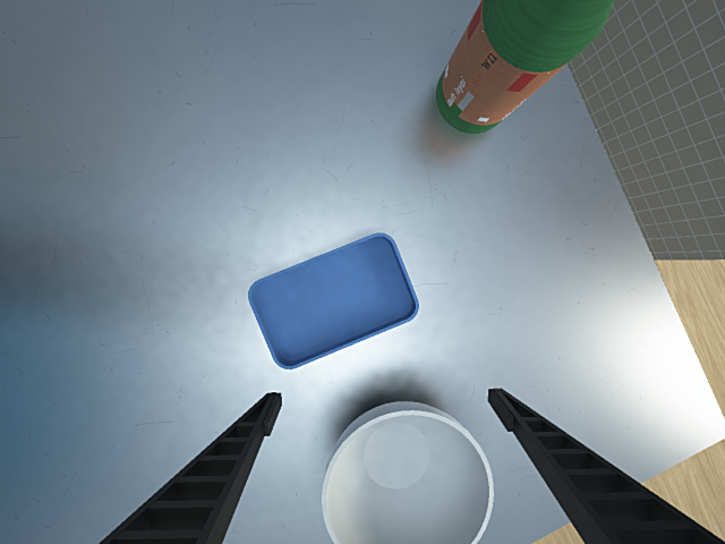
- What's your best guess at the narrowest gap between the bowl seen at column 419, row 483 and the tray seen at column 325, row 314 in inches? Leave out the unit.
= 1.5
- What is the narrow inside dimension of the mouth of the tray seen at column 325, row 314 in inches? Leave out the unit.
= 2.1
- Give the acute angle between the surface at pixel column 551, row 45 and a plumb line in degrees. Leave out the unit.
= 25
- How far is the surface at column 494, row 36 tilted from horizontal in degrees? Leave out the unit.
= 90
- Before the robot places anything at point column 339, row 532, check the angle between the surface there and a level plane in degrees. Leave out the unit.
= 83
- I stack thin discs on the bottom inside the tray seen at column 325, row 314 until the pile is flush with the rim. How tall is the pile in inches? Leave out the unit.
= 0.4
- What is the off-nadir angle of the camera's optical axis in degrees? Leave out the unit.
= 4
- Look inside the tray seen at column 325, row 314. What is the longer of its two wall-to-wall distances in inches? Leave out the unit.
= 3.6
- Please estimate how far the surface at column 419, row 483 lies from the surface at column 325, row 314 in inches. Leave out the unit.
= 5.0
